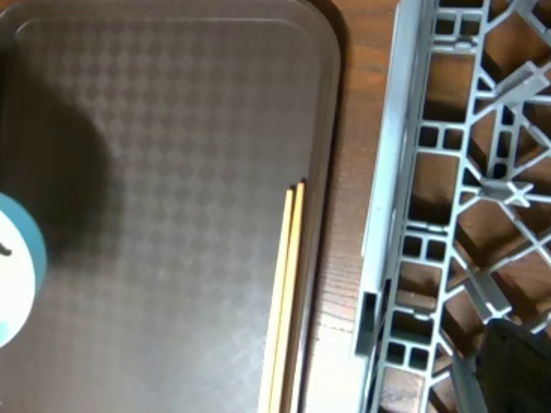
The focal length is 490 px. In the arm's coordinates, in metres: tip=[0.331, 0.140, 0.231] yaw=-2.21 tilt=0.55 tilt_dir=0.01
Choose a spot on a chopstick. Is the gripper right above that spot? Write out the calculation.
Chopstick: at (273, 407)
Going straight down, the gripper lands at: (359, 241)
Error right in the image ≈ -0.055 m
Error up in the image ≈ -0.118 m
Image right, in the arm's axes = (cos(yaw), sin(yaw)) = (cos(-2.21), sin(-2.21)) = (-0.597, -0.803)
Image up, in the arm's axes = (-sin(yaw), cos(yaw)) = (0.803, -0.597)
Move = error right × image right + error up × image up = -0.055 × (-0.597, -0.803) + (-0.118) × (0.803, -0.597) = (-0.062, 0.115) m
Target = tip + move = (0.331, 0.140) + (-0.062, 0.115) = (0.269, 0.255) m
Distance to move = √((-0.062)² + 0.115²) = 0.131 m
Lined up (within 0.02 m)? 0.131 ≥ 0.02, so no
